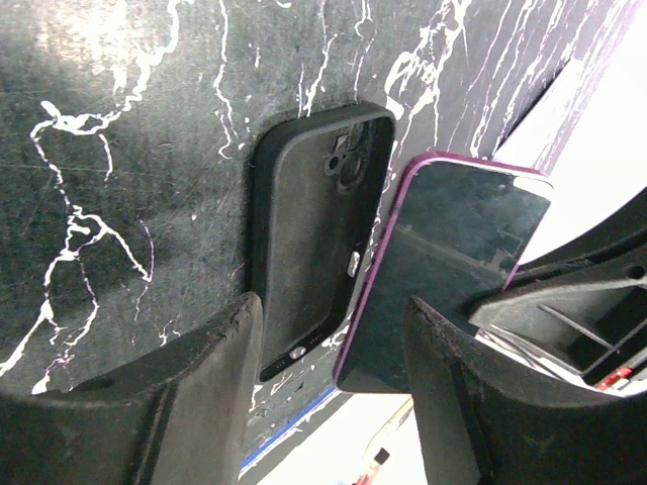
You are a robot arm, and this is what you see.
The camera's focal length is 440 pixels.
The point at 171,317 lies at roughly 0.171 m from the camera.
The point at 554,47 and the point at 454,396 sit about 0.374 m from each other.
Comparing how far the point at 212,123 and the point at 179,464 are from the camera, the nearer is the point at 179,464.
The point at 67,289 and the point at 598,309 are 0.241 m apart.
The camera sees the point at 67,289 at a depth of 0.130 m.
